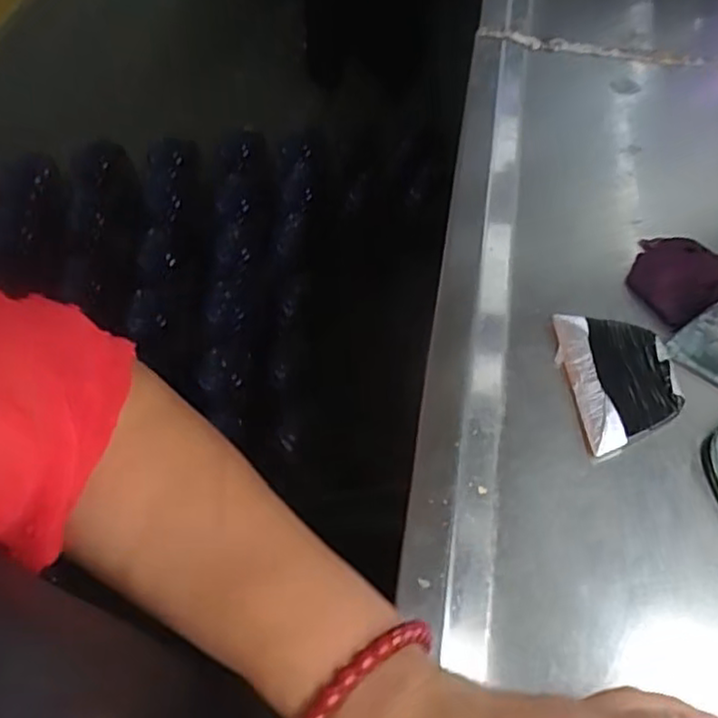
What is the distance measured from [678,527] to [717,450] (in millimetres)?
46

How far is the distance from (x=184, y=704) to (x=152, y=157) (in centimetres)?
102.9

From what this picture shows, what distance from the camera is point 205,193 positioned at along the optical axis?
3.645 feet

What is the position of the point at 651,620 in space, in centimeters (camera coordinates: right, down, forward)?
(13.6, 12.0, 30.5)

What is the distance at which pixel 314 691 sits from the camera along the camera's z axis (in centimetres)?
24.8

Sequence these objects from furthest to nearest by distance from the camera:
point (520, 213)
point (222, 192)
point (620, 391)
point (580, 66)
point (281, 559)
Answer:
point (222, 192)
point (520, 213)
point (580, 66)
point (620, 391)
point (281, 559)

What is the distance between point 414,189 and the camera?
3.272ft

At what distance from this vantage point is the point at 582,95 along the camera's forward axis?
1.729ft

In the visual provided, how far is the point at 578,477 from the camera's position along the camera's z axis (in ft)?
1.130

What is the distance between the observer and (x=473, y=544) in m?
0.330

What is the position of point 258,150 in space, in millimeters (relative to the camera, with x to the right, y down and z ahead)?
(-158, -350, 1138)

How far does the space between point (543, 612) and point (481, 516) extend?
0.052 m

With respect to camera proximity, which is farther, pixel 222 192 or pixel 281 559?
pixel 222 192

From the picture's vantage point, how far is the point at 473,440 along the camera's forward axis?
354mm

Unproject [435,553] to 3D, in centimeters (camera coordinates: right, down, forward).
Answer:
(3.9, 9.1, 32.7)

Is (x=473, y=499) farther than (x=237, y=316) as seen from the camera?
No

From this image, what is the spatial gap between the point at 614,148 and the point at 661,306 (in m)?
0.229

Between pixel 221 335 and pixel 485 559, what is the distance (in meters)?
0.682

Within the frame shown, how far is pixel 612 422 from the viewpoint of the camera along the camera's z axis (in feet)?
1.149

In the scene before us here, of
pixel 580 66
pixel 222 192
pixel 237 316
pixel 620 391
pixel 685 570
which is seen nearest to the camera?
pixel 685 570

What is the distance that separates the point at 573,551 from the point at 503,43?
408 millimetres

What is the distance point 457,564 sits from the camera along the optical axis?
325 mm

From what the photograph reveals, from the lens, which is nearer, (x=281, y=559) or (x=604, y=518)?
(x=281, y=559)
